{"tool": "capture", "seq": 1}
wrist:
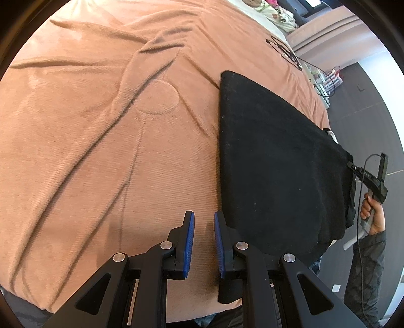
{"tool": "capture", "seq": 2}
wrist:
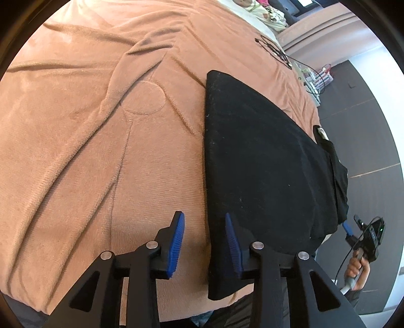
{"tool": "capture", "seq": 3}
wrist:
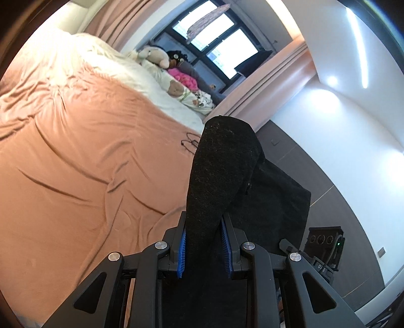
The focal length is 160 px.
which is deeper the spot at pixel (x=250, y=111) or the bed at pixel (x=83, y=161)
The spot at pixel (x=250, y=111).
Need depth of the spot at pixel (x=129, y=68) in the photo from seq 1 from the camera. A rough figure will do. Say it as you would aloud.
Twelve centimetres.
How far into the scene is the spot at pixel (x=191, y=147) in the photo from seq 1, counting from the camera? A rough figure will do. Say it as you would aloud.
Fifteen centimetres.
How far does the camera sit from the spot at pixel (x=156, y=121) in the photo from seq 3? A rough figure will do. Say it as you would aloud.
Seventy-five centimetres.
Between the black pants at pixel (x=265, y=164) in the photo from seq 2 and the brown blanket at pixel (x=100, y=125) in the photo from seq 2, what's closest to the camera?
The brown blanket.
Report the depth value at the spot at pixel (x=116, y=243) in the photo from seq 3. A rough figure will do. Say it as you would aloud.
Twenty-five centimetres.
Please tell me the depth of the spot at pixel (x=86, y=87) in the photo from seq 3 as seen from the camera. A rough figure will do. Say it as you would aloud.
Forty-five centimetres.
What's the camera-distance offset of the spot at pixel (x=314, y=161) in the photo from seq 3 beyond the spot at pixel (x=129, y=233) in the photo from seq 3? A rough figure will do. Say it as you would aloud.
One hundred eight centimetres.
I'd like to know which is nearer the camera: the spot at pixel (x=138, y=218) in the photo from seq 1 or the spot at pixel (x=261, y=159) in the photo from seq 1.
The spot at pixel (x=138, y=218) in the photo from seq 1.
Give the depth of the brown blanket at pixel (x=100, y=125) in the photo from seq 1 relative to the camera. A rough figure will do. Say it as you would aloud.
Ten centimetres.
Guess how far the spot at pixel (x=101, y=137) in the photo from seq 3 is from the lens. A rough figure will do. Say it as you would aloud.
Forty centimetres.
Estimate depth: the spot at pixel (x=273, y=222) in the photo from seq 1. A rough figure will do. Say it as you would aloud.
Sixteen centimetres.
